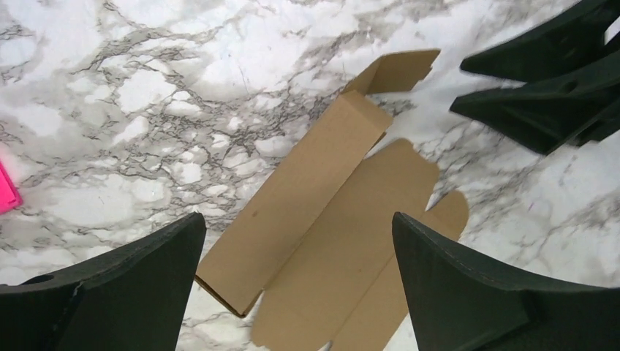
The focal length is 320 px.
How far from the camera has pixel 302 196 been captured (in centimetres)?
24.0

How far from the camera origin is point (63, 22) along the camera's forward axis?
0.32 m

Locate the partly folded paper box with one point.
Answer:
(322, 227)

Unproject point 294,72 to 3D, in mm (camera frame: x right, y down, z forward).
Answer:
(-20, -115, 344)

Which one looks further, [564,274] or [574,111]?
[564,274]

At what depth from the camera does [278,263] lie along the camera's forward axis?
235 millimetres

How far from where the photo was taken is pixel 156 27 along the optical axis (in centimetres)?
32.9

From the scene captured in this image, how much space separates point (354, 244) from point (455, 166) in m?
0.15

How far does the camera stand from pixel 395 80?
1.042ft

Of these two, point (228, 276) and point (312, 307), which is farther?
point (312, 307)

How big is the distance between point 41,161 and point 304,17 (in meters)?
0.31

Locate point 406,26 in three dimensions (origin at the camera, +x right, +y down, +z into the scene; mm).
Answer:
(107, -175, 362)

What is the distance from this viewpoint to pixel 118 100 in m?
0.32

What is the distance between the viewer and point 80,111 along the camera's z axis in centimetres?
31.6

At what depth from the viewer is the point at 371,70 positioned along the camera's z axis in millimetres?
277

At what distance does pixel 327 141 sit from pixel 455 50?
233mm

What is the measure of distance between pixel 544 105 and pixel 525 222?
7.68 inches

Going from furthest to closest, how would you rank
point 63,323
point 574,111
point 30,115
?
point 30,115, point 574,111, point 63,323
